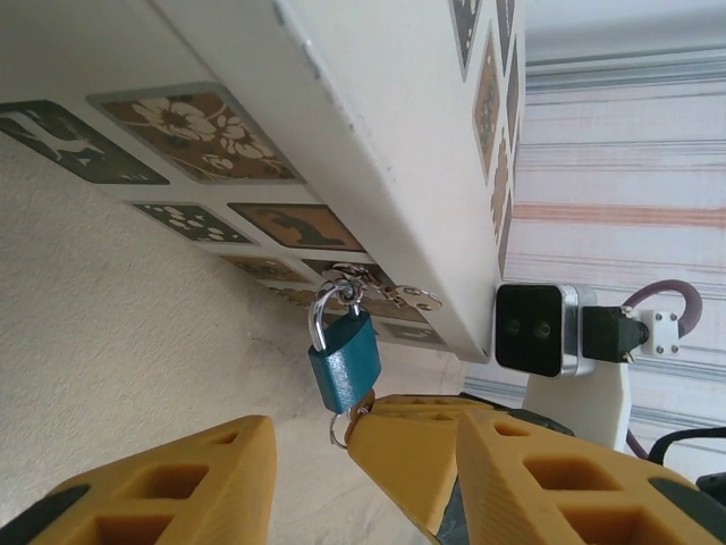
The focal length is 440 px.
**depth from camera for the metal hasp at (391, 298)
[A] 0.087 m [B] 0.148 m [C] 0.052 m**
[B] 0.148 m

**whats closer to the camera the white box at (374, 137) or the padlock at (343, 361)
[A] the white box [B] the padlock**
[A] the white box

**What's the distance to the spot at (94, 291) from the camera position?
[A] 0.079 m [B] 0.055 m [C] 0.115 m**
[C] 0.115 m

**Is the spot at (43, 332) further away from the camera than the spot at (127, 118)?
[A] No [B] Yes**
[B] Yes

